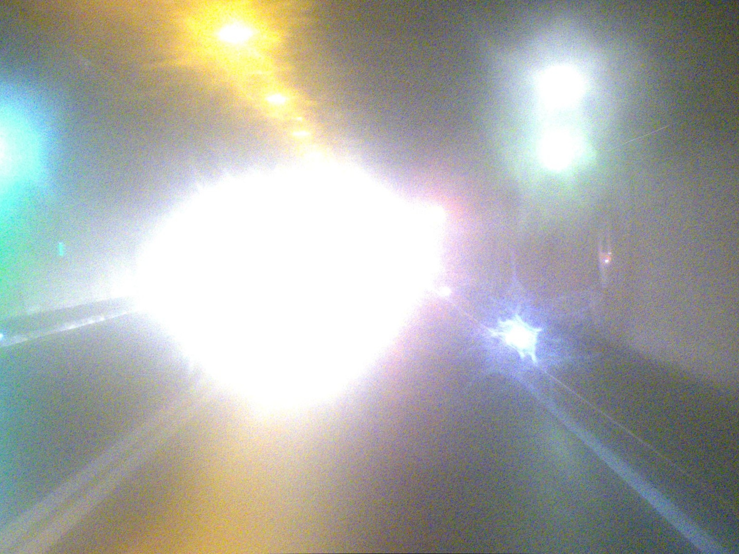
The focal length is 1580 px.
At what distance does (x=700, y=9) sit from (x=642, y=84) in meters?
4.38

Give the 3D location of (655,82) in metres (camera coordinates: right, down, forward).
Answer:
(3.45, -2.33, 19.01)

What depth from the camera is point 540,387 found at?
686 inches

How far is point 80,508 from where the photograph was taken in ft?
30.7

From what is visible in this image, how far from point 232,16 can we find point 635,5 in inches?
323

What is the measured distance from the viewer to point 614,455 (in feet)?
38.3

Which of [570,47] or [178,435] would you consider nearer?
[178,435]

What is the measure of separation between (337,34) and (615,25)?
723cm

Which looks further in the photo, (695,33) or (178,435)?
(695,33)

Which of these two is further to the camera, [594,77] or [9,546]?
[594,77]

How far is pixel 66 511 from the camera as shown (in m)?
9.26

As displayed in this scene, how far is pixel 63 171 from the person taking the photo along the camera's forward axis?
34.3 metres

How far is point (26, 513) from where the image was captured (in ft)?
27.3

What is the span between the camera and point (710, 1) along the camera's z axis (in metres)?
15.2

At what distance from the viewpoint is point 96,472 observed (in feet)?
35.7

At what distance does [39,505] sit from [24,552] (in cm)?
135

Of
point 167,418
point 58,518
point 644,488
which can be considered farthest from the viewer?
point 167,418

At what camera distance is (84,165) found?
36136mm

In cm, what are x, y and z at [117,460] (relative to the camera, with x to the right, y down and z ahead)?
(-183, 132, 1153)

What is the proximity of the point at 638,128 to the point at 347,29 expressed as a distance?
6.47 metres

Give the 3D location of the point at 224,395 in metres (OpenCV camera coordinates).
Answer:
(-1.51, 1.22, 16.46)

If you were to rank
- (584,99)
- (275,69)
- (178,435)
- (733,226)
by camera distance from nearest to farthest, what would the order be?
(178,435) < (733,226) < (584,99) < (275,69)

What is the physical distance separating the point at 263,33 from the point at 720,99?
1064cm
